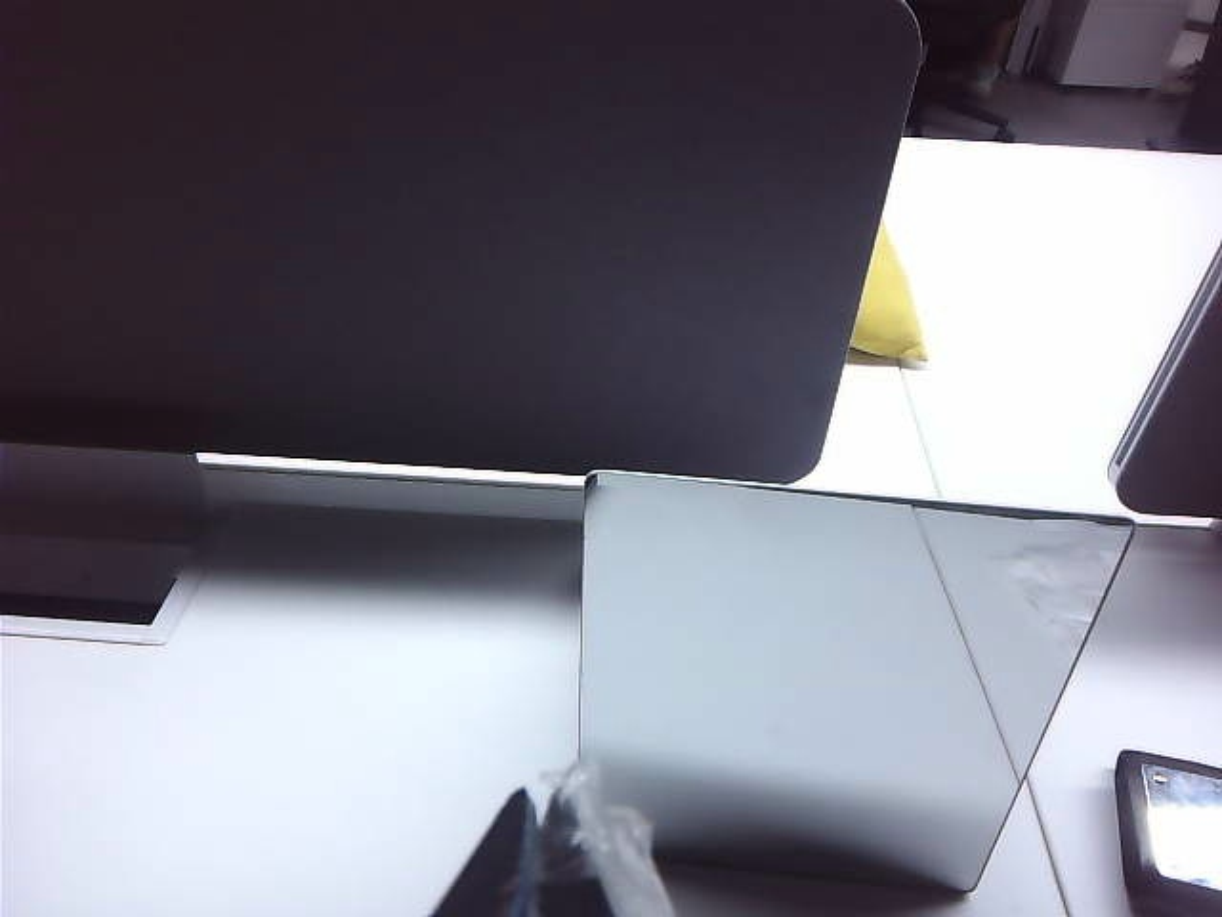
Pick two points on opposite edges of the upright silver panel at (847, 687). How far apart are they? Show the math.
Physical size ~ 19.0 cm
Opposite edges: (582, 663), (1057, 707)
Size in the image = sqrt((1057 - 582)**2 + (707 - 663)**2) = 477 px
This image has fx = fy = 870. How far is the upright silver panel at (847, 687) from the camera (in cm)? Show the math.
Distance from the camera = focal length * physical size / size in the image = 870 * 19.0 / 477 = 34.7 cm
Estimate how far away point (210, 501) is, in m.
0.628
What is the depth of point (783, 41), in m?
0.409
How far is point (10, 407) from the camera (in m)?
0.626
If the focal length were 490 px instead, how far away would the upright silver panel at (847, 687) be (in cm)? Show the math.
Distance from the camera = focal length * physical size / size in the image = 490 * 19.0 / 477 = 19.5 cm
